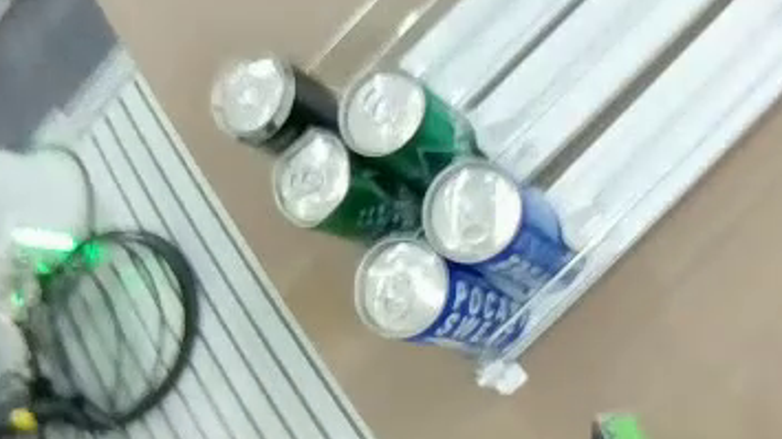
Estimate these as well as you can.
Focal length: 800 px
Can you estimate how far the blue can at (492, 223) is from the green can at (393, 120)? Tell me briefly.
About 8.1 cm apart.
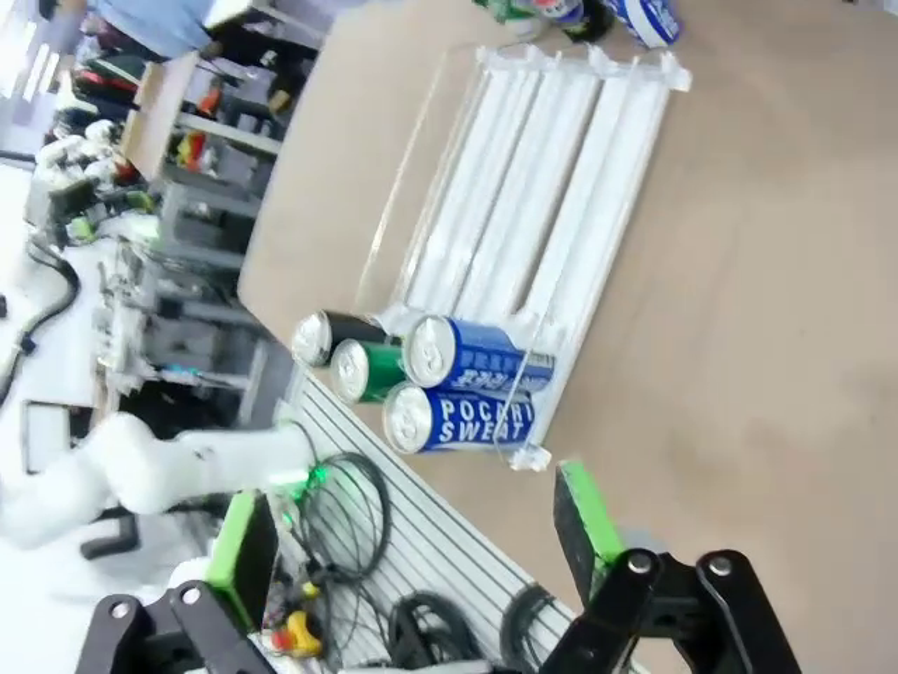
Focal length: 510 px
Can you estimate how far the green can at (366, 368) is from the blue can at (446, 351)? Tell me briefly.
About 8.9 cm apart.
